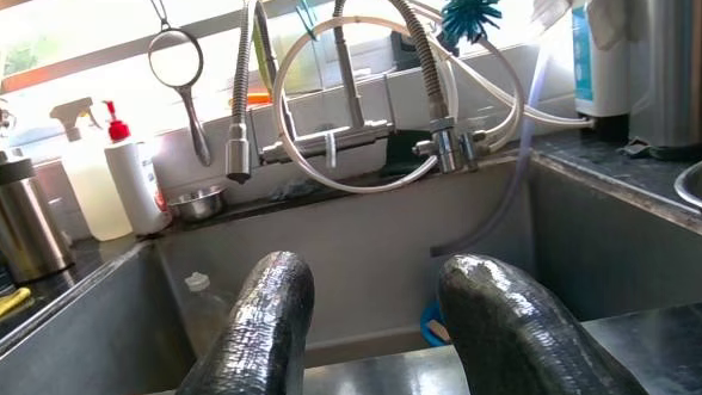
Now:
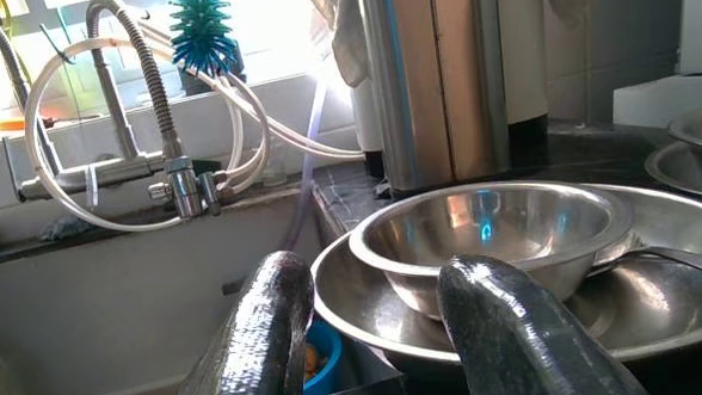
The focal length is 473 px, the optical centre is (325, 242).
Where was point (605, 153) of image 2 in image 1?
out of view
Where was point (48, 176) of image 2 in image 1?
[289, 141]
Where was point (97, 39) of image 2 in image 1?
[342, 18]
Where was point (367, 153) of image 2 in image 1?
[598, 118]
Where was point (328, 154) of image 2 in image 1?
[553, 121]
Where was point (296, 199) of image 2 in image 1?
[513, 166]
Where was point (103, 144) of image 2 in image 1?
[328, 115]
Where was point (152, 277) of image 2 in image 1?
[368, 237]
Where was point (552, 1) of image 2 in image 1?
out of view
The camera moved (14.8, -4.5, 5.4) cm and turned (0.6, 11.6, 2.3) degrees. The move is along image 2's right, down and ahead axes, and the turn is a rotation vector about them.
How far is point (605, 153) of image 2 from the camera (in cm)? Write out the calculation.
Match in image 1: out of view, so can't triangulate
Estimated depth ≈ 42.7 cm
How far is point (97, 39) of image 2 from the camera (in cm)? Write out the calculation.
Match in image 1: (342, 18)
Lens distortion: small
Corrected for the turn = (342, 18) rotated by (-0.6, -11.6, -2.3) degrees = (237, 22)
Disparity in x = 237 − 97 = 140 px
Pixels from centre = 237 − 325 = -88 px
Depth = (focal length × move right − pixels from centre × move ahead) / disparity = (473 × 14.8 − (-88) × 5.4) / 140 = (7000.4 − (-475.2)) / 140 = 7475.6 / 140 = 53.4 cm
